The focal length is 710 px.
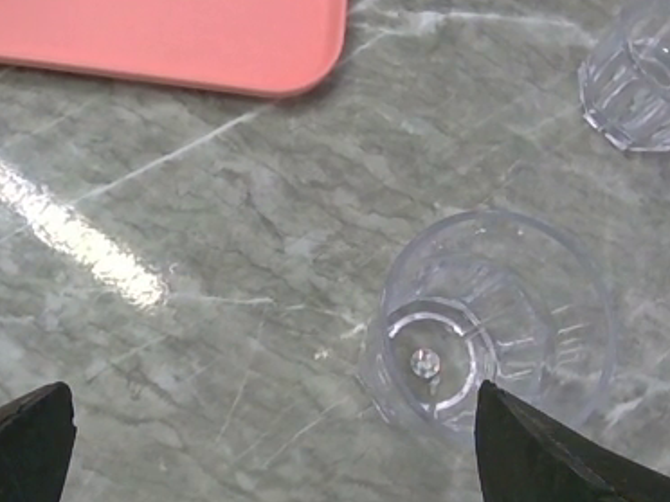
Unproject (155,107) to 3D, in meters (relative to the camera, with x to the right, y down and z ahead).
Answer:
(-0.086, -0.068, 0.342)

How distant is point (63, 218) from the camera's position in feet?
1.047

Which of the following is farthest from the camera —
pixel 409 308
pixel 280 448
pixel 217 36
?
pixel 217 36

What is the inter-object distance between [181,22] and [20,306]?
15.7cm

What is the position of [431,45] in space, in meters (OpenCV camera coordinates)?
(0.048, -0.104, 0.375)

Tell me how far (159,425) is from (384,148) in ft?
0.556

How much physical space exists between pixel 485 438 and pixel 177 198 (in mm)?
227

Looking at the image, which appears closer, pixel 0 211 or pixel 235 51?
pixel 0 211

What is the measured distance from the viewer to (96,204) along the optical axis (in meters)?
0.323

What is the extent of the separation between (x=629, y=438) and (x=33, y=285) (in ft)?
0.927

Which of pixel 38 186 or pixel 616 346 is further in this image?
pixel 616 346

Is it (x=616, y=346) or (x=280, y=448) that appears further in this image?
(x=616, y=346)

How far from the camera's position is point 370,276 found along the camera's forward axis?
1.097 ft

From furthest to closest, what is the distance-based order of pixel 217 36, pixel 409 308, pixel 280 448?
pixel 217 36, pixel 409 308, pixel 280 448

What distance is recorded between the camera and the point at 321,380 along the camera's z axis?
31.7cm

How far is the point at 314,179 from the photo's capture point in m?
0.344

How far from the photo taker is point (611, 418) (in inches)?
13.13

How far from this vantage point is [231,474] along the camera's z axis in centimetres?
29.9

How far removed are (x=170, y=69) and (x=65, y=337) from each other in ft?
0.450

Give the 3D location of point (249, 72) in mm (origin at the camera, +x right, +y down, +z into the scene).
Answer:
(-42, -86, 351)

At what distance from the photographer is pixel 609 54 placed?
355mm

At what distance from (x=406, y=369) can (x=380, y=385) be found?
1.4 centimetres

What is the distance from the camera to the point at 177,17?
0.353 m
